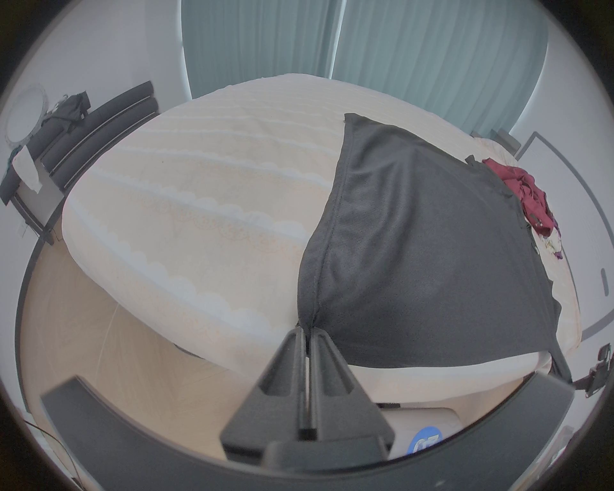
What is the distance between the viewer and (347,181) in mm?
174

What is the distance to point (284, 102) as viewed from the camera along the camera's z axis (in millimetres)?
355

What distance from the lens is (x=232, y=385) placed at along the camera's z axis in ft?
1.219

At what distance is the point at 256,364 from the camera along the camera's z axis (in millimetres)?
95

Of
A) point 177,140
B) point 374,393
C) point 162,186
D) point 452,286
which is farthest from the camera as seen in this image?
point 177,140

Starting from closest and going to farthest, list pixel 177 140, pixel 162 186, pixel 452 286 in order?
pixel 452 286
pixel 162 186
pixel 177 140

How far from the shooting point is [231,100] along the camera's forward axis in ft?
1.176

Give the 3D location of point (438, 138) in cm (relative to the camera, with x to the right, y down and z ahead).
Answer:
(44.7, -36.2, 40.6)

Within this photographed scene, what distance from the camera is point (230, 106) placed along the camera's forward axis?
0.324 metres

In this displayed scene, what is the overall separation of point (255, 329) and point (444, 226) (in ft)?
0.700

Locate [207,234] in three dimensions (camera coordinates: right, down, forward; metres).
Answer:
(-0.083, -0.009, 0.127)

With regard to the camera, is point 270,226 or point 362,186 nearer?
point 270,226

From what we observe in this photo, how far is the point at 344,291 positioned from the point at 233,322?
77 millimetres

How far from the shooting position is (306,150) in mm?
214

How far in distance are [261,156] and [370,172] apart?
0.139 m

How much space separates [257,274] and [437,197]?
232 mm

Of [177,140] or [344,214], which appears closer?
[344,214]

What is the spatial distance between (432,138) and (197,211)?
0.625 meters

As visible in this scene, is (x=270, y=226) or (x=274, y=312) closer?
(x=274, y=312)

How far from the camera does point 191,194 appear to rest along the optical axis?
0.491 feet

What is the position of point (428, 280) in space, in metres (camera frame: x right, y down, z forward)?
(0.106, 0.031, 0.123)

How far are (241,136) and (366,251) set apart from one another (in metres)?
0.249

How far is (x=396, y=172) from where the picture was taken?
7.40 inches
